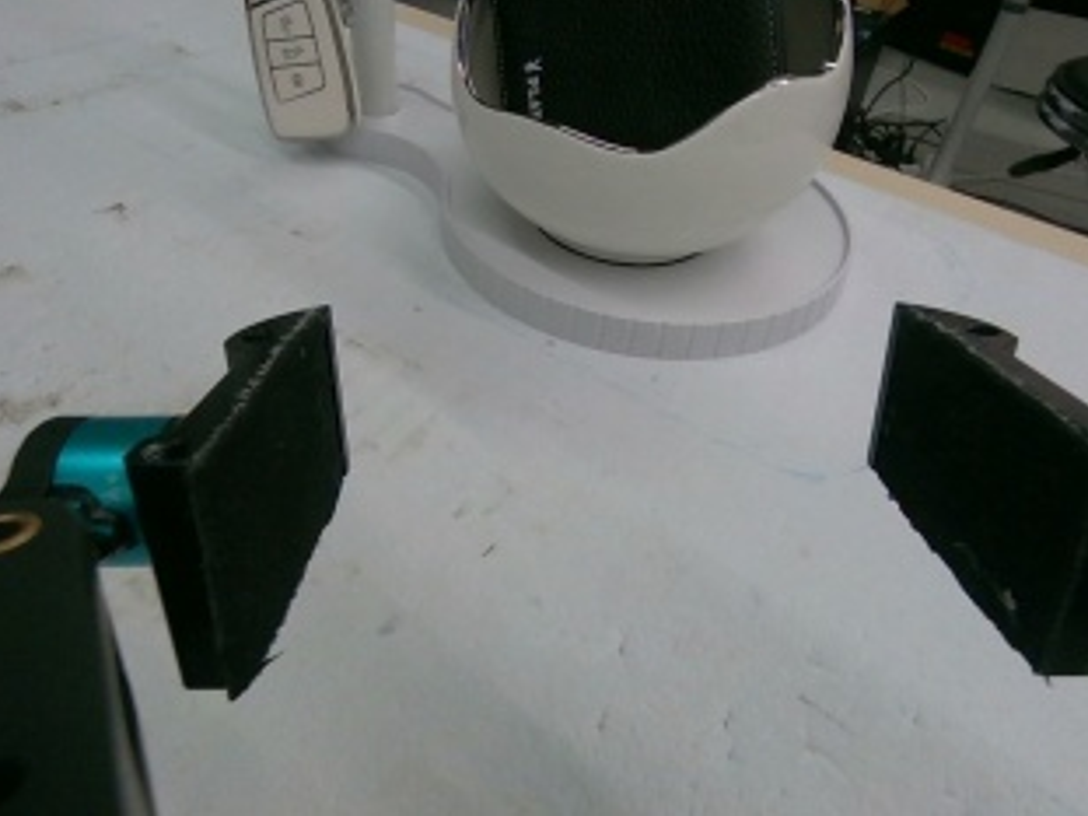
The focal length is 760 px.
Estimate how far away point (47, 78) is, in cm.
39.1
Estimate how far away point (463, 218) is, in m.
0.29
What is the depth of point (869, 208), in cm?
35.5
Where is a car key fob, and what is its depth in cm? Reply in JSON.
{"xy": [299, 54], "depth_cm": 31.4}
